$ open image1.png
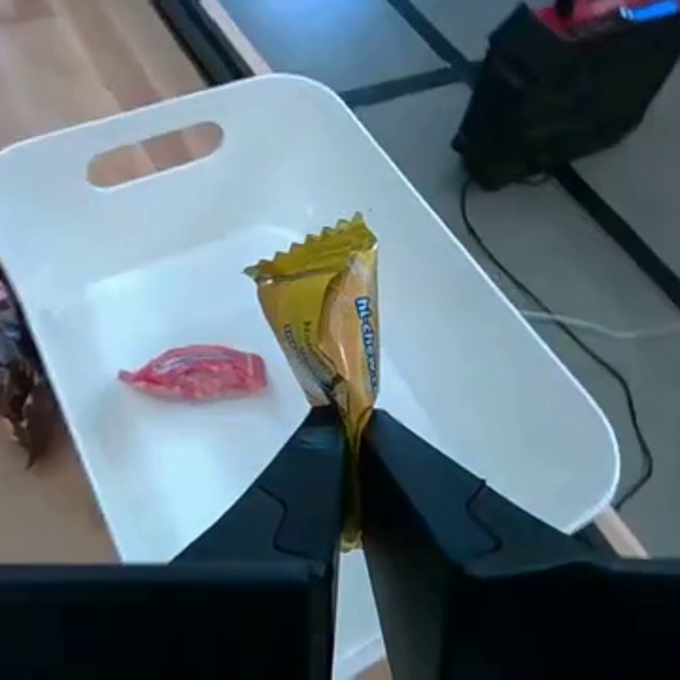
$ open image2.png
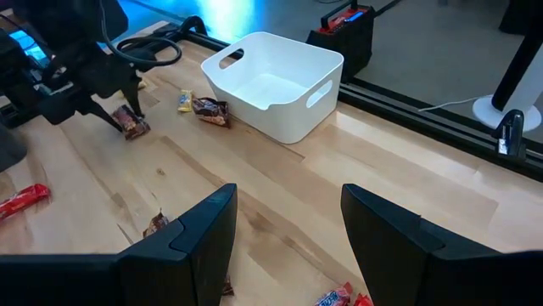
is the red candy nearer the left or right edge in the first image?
Left.
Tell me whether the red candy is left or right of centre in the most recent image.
Left.
